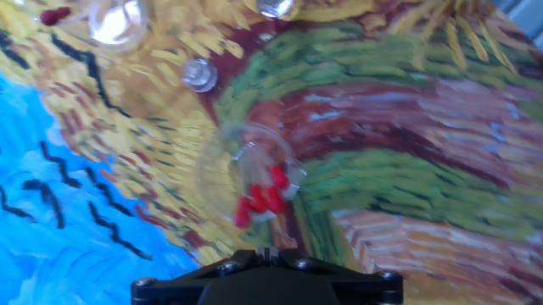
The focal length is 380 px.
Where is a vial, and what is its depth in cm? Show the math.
Pixel: (199, 75)
Edge pixels: (182, 75), (217, 75)
Apparent size = 217 - 182 = 35 px
Real size ≈ 4.0 cm
Distance from the camera = focal length · real size / apparent size = 380 · 4.0 / 35 = 43.4 cm
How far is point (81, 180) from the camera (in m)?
0.44
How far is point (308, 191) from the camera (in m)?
0.42
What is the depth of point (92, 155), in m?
0.44
